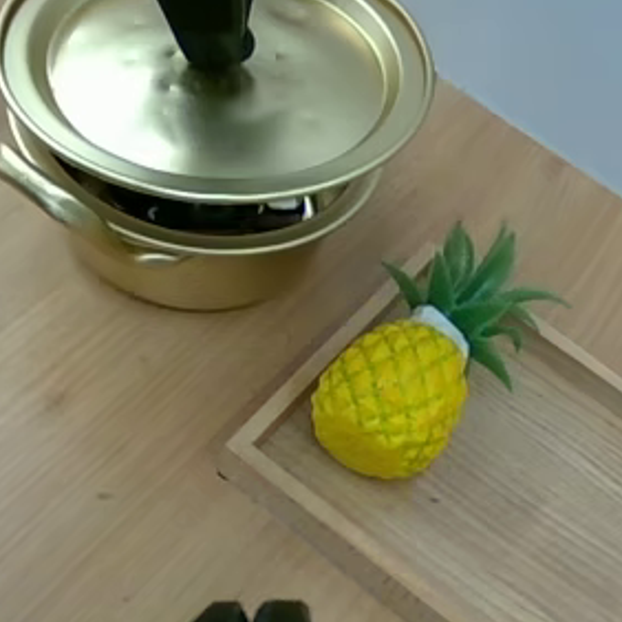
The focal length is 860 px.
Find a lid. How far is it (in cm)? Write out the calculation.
Position in the image: (329, 98)
Opposite edges: (0, 87), (429, 57)
Size in pixels = √((429 − 0)² + (87 − 57)²) = 430 px
Physical size ≈ 17.6 cm
Distance from the camera = focal length × physical size / size in pixels = 860 × 17.6 / 430 = 35.2 cm
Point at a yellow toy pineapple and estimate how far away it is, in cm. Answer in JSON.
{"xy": [387, 402], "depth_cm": 33.1}
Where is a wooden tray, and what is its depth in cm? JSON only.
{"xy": [614, 572], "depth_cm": 37.9}
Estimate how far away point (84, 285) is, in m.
0.402
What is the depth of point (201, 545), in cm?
35.1
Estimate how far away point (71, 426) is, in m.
0.365
